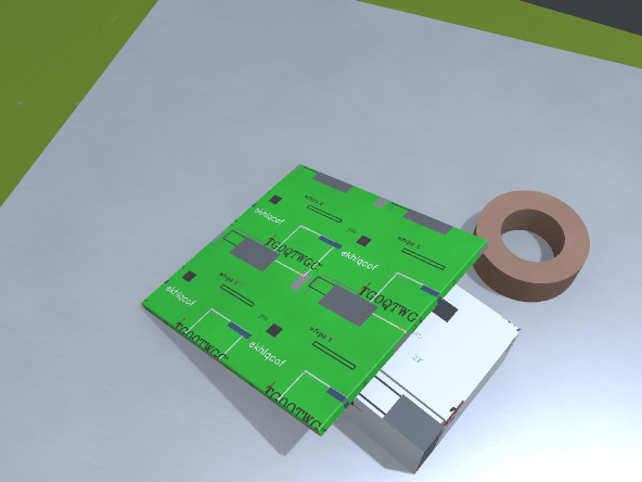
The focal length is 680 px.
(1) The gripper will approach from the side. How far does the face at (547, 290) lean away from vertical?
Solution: approx. 0 deg
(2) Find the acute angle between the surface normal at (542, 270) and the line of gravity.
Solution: approx. 0 deg
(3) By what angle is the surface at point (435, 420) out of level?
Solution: approx. 0 deg
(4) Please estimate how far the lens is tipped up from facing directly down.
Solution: approx. 33 deg
